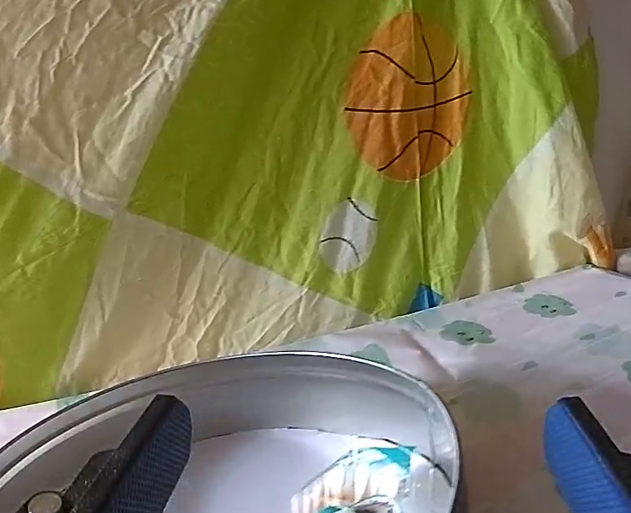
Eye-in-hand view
depth from camera for the spot at pixel column 628, row 77
(a) 521 millimetres
(b) 349 millimetres
Answer: a
The spot at pixel column 244, row 139 closer than the spot at pixel column 5, row 456?
(a) Yes
(b) No
Answer: b
If I'm looking through this camera, how far away is the spot at pixel column 234, row 433?
(a) 341 millimetres
(b) 157 millimetres
Answer: a
what depth is the spot at pixel column 573, row 321 at
(a) 402 millimetres
(b) 705 millimetres
Answer: a
How far from the spot at pixel column 244, row 139 is the spot at pixel column 46, row 213?
(a) 62 millimetres
(b) 112 millimetres
(c) 359 millimetres
(d) 200 millimetres
Answer: d
Could you estimate how far the spot at pixel column 46, row 213 is from the camera?
(a) 221 millimetres
(b) 117 millimetres
(c) 419 millimetres
Answer: c
